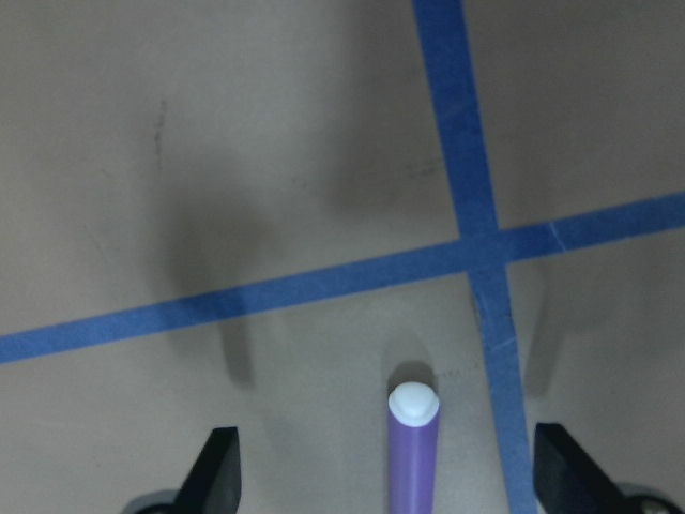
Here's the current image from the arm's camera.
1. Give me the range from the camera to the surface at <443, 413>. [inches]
Somewhere near 6.4 in.
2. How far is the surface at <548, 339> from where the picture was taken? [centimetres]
14.5 cm.
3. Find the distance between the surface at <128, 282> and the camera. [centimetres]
I'd say 14.3 cm.
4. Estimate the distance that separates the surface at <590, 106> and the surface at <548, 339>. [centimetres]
approx 6.7 cm
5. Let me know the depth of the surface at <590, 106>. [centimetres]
Approximately 11.3 cm.
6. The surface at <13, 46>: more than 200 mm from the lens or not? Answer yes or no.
No
